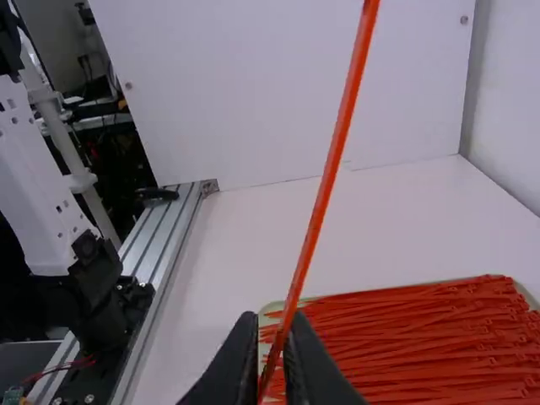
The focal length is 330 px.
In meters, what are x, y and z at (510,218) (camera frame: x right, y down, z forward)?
(0.431, 0.021, 0.589)

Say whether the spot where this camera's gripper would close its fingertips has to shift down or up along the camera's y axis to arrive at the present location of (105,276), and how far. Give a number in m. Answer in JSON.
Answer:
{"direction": "down", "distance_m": 0.048}

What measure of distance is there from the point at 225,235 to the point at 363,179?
35.8cm

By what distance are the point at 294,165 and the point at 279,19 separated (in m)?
0.328

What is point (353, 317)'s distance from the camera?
1.499 ft

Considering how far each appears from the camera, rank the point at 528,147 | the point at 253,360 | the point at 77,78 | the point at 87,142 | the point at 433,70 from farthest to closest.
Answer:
the point at 87,142
the point at 77,78
the point at 433,70
the point at 528,147
the point at 253,360

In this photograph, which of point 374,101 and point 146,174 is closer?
point 374,101

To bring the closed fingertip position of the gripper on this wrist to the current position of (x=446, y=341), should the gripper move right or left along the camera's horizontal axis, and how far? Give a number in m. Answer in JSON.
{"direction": "right", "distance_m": 0.212}

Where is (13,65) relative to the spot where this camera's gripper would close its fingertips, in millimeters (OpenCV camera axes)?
(-230, -161, 198)

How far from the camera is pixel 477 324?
0.410 metres

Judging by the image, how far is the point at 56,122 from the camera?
1005mm

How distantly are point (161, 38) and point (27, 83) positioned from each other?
0.509 m

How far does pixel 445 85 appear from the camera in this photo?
74.8 centimetres

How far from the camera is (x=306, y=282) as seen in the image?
0.539 meters

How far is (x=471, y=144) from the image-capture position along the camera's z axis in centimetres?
81.0

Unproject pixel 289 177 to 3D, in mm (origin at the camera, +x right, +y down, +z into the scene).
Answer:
(48, -74, 856)

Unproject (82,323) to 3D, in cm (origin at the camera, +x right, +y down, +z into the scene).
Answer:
(-22.7, 14.1, 39.4)

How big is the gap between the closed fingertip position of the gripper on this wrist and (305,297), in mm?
431

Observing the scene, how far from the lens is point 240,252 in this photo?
2.087 feet

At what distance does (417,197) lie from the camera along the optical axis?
2.273ft

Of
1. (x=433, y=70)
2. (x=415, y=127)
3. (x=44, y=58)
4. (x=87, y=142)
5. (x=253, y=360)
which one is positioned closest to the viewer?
(x=253, y=360)

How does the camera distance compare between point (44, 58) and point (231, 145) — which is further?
point (44, 58)

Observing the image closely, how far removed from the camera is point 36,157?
312 mm

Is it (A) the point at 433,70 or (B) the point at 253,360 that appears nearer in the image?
(B) the point at 253,360

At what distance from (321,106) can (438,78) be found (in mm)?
269

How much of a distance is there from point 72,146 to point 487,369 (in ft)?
3.892

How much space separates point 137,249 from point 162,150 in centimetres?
28.7
